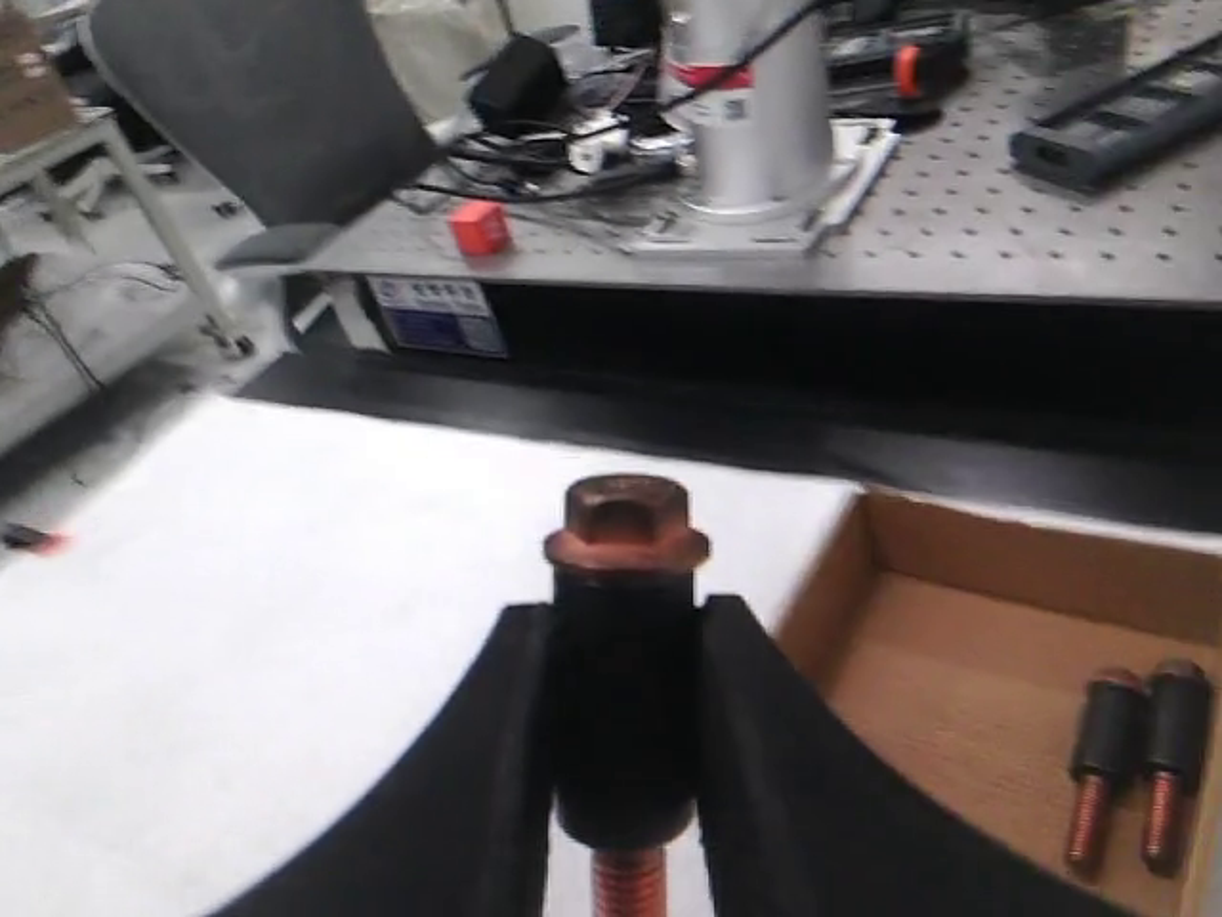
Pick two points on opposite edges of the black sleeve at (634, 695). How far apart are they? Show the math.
Physical size: about 1.7 cm
Opposite edges: (547, 695), (695, 695)
Size in pixels = 695 - 547 = 148 px
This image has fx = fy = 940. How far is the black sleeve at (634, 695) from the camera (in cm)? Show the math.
Distance from the camera = focal length * physical size / size in pixels = 940 * 1.7 / 148 = 10.8 cm
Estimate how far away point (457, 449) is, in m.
0.586
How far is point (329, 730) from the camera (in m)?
0.426
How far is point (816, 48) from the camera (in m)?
0.548
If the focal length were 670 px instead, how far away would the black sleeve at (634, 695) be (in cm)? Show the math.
Distance from the camera = focal length * physical size / size in pixels = 670 * 1.7 / 148 = 7.7 cm
